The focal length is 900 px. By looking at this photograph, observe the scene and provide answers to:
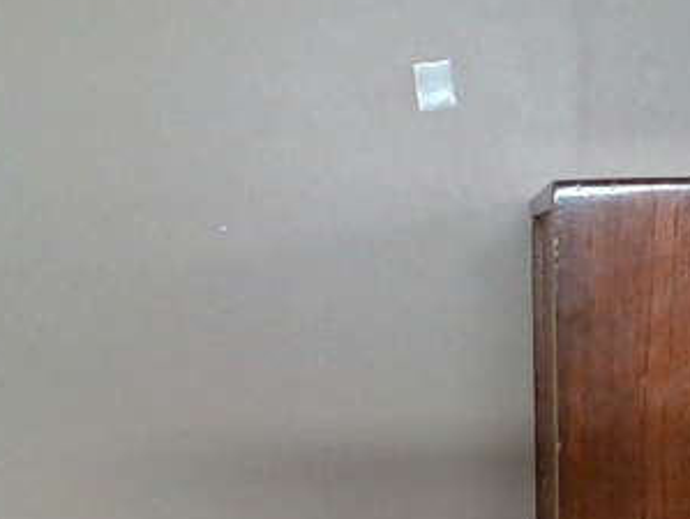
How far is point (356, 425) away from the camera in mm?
596

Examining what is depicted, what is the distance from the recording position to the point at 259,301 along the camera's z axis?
604 millimetres

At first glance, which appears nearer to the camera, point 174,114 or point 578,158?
point 578,158

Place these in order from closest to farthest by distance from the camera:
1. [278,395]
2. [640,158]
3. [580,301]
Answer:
[580,301], [640,158], [278,395]

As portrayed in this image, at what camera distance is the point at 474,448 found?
0.585 metres

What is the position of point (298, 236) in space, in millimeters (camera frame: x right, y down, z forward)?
(-28, -14, 599)

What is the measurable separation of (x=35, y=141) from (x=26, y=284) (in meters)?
0.095

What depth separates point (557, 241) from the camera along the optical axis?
0.369m

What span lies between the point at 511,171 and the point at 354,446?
209 millimetres

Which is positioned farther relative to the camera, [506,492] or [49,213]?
[49,213]

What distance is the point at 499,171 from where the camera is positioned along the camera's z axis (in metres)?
0.578

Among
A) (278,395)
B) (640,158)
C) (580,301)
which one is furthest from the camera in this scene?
(278,395)

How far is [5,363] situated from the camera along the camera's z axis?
63.1 cm

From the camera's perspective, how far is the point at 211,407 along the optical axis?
611 mm

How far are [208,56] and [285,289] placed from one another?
0.516 ft

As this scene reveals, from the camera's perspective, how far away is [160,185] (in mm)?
611

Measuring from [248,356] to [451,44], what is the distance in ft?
0.795

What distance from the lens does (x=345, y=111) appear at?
0.592 metres

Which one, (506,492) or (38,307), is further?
(38,307)

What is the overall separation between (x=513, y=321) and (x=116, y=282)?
265 millimetres

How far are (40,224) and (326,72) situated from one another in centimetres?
21.5

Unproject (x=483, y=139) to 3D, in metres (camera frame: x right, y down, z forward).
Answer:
(0.090, -0.077, 0.579)

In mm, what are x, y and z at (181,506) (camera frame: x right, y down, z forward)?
(-111, 169, 615)
